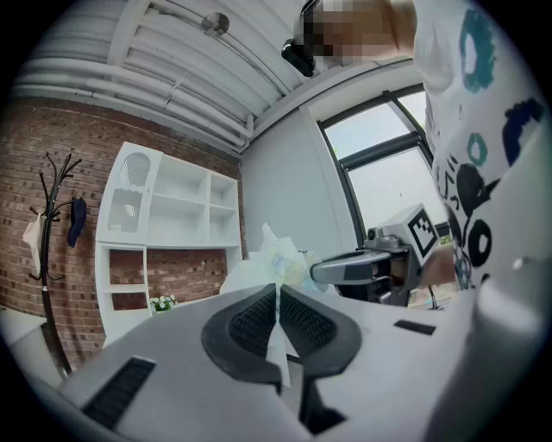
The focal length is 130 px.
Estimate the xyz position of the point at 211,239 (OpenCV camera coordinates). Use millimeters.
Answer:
(-607, 184, 1160)

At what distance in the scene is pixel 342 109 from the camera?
1200 mm

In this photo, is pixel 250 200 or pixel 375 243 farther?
pixel 250 200

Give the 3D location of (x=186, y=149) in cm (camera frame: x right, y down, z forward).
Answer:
(-99.7, -79.2, 119.2)

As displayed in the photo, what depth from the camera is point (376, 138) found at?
100.7cm

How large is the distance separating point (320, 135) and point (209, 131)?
4.094ft

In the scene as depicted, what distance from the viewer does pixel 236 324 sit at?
57 millimetres

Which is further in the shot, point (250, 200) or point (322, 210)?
point (250, 200)

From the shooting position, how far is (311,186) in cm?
110.2

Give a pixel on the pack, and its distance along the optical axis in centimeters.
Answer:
(272, 263), 12.2 centimeters

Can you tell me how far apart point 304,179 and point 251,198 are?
707 millimetres

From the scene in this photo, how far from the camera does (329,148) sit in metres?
1.234

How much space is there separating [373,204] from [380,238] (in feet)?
3.658

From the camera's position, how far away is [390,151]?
90.4cm

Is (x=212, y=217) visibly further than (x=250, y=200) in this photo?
No

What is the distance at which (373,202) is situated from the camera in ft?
3.319

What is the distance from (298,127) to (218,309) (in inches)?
65.04

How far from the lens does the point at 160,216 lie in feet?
2.731
